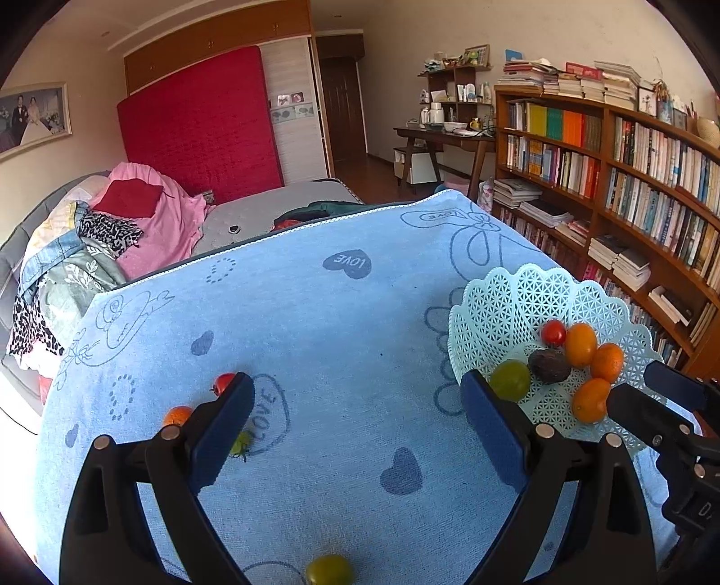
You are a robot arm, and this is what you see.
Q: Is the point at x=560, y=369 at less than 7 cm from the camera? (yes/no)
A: no
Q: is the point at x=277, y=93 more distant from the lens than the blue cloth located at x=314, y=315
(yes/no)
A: yes
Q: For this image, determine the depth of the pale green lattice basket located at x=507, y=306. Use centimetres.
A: 24.7
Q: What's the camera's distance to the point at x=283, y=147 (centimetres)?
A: 282.1
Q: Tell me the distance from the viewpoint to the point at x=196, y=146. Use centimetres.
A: 227.5
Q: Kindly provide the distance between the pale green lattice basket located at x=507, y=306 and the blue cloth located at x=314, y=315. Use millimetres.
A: 207
